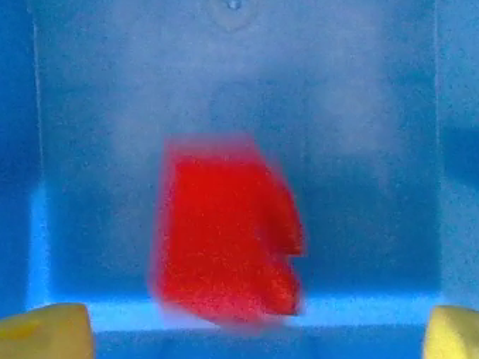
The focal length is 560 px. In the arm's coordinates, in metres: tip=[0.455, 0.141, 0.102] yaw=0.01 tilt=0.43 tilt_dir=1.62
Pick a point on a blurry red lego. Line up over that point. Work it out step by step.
Blurry red lego: pixel (226, 235)
Where the gripper would land: (261, 260)
Gap right in the image ≈ -0.009 m
Gap up in the image ≈ 0.006 m
Image right, in the arm's axes = (cos(yaw), sin(yaw)) = (cos(0.01), sin(0.01)) = (1.000, 0.010)
Image up, in the arm's axes = (-sin(yaw), cos(yaw)) = (-0.010, 1.000)
Move = gap right × image right + gap up × image up = -0.009 × (1.000, 0.010) + 0.006 × (-0.010, 1.000) = (-0.009, 0.006) m
Target = tip + move = (0.455, 0.141) + (-0.009, 0.006) = (0.446, 0.147) m
Distance to move = √((-0.009)² + 0.006²) = 0.011 m
Lined up to begin with (within 0.02 m)? 0.011 < 0.02, so yes
